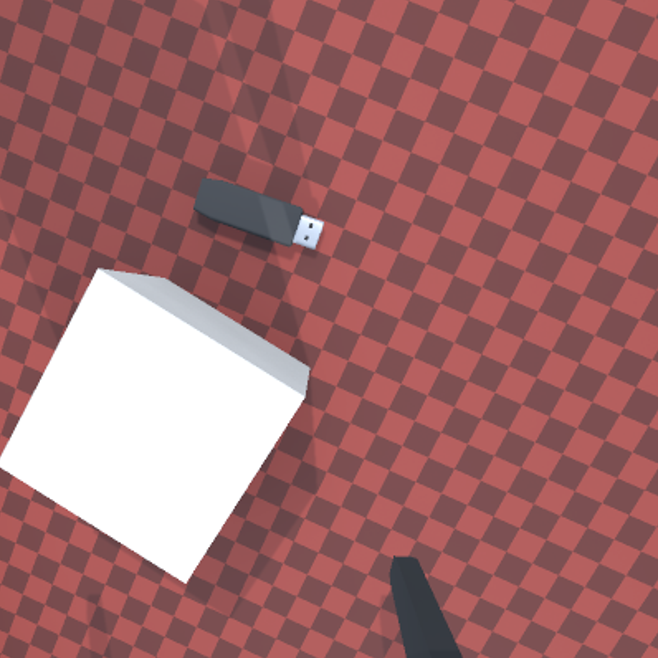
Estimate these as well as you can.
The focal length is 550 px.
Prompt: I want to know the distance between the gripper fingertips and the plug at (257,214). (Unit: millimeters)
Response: Approximately 97 mm.

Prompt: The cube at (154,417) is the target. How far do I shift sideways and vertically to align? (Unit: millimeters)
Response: Left by 8 mm, then up by 32 mm.

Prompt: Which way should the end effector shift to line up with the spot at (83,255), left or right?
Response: Left.

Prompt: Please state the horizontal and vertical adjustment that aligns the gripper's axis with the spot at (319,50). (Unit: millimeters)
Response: Right by 33 mm, then up by 104 mm.

